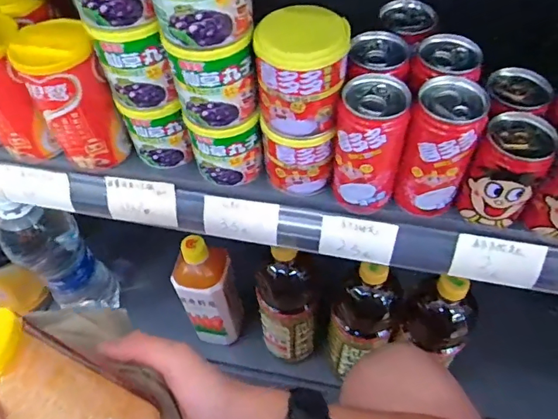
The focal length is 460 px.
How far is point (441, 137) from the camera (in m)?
0.340
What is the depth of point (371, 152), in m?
0.345
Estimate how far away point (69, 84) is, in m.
0.373
